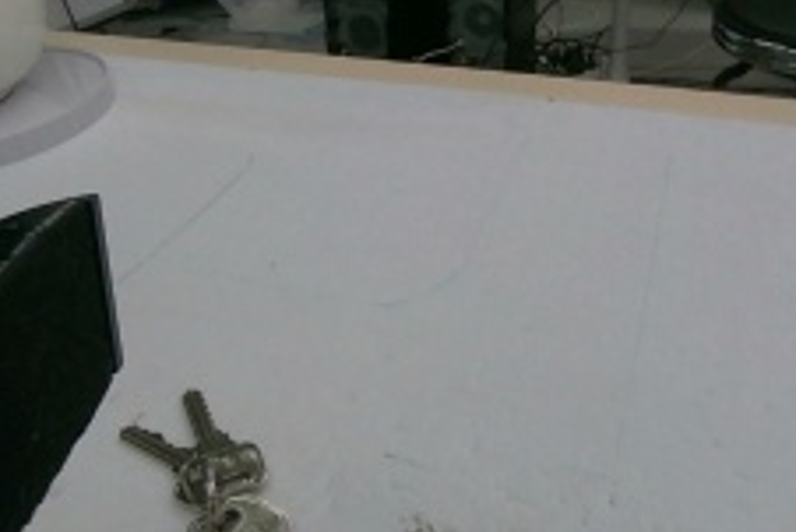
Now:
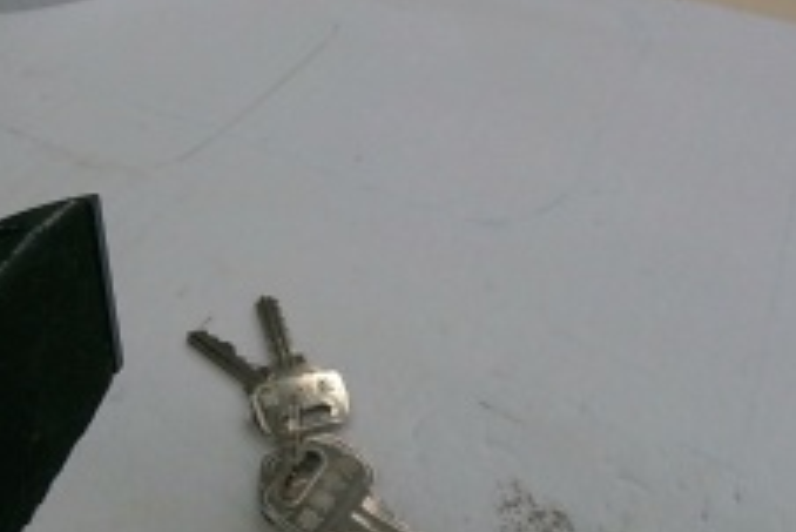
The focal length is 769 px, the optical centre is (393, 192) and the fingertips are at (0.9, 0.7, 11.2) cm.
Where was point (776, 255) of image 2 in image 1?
[642, 301]
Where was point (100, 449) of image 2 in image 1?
out of view
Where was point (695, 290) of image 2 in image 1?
[571, 338]
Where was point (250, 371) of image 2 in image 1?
[178, 453]
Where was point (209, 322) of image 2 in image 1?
[141, 418]
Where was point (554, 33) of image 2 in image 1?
[446, 141]
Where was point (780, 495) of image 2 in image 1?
[648, 494]
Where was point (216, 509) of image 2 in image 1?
out of view
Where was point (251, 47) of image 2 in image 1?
[176, 183]
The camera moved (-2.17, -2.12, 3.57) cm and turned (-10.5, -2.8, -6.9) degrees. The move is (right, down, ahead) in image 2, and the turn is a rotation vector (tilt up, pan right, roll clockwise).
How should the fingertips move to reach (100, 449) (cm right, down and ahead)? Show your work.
Same point in image 1: out of view, so can't triangulate
Depth: about 19.5 cm
Right of the camera = (x - centre x) * depth / focal length = (100 - 393) * 19.5 / 769 = -7.4 cm
Down from the camera = (y - centre y) * depth / focal length = (449 - 192) * 19.5 / 769 = 6.5 cm
From the fingertips = (right, down, depth) - fingertips = (-7.4, 6.5, 19.5) - (0.9, 0.7, 11.2) = (-8.3, 5.8, 8.3) cm
Between the fingers? no
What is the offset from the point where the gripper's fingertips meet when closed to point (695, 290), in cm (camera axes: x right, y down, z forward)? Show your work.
Same point in image 1: (571, 338)
Lens distortion: small
Corrected for the turn = (571, 338) rotated by (10.5, 2.8, 6.9) degrees = (597, 219)
Disparity in x = 597 - 695 = -98 px
Pixels from centre = 597 - 393 = 204 px
Depth = (focal length * move right - pixels from centre * move ahead) / disparity = (769 * (-2.17) - 204 * 3.57) / (-98) = (-1668.73 - 728.28) / (-98) = -2397.01 / (-98) = 24.5 cm
Right of the camera = (x - centre x) * depth / focal length = (695 - 393) * 24.5 / 769 = 9.6 cm
Down from the camera = (y - centre y) * depth / focal length = (290 - 192) * 24.5 / 769 = 3.1 cm
From the fingertips = (right, down, depth) - fingertips = (9.6, 3.1, 24.5) - (0.9, 0.7, 11.2) = (8.7, 2.4, 13.3) cm
Between the fingers? no
